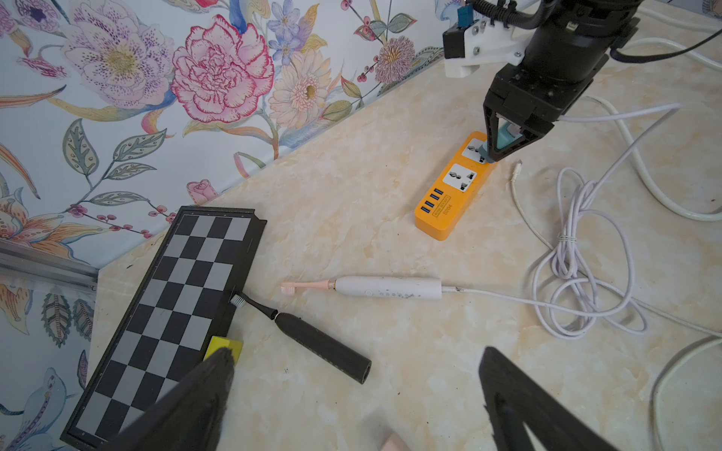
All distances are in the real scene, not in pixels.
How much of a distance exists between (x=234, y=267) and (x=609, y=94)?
0.605 metres

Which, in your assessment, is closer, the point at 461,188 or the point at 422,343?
the point at 422,343

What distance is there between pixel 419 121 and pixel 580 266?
0.999 ft

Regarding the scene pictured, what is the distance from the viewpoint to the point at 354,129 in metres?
0.483

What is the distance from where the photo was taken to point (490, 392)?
0.089 meters

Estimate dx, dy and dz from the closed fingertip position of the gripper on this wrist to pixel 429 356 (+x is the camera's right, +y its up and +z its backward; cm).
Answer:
(8.1, -9.5, -19.1)

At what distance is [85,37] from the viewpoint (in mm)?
295

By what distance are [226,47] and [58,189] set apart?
1.089 feet

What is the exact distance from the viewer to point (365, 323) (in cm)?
32.1

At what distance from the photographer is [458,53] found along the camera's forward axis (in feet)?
0.885

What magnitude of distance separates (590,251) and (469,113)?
25.9cm

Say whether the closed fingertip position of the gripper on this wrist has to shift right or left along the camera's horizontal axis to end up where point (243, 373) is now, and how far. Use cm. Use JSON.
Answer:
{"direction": "left", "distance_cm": 14.9}

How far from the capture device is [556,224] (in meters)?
0.316

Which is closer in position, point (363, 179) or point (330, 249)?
point (330, 249)

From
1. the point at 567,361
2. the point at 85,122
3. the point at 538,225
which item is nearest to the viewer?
the point at 567,361

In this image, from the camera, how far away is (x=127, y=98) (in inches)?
13.80

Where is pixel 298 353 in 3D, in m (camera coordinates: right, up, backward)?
(-0.075, -0.160, -0.325)

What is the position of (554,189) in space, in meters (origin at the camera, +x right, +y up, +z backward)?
(0.262, 0.037, -0.336)

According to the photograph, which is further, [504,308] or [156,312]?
[156,312]

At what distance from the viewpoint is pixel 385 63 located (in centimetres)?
49.3

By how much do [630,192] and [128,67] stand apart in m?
0.653

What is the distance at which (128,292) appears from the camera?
0.442m

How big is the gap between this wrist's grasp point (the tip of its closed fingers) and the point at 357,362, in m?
0.213

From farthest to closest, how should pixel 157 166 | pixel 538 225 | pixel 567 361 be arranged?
pixel 157 166
pixel 538 225
pixel 567 361

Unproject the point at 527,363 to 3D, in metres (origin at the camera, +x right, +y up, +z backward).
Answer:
(0.176, -0.140, -0.262)

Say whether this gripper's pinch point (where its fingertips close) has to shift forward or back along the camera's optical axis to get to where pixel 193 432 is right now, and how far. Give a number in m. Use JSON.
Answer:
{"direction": "back", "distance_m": 0.017}

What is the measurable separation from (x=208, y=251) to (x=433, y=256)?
0.331 metres
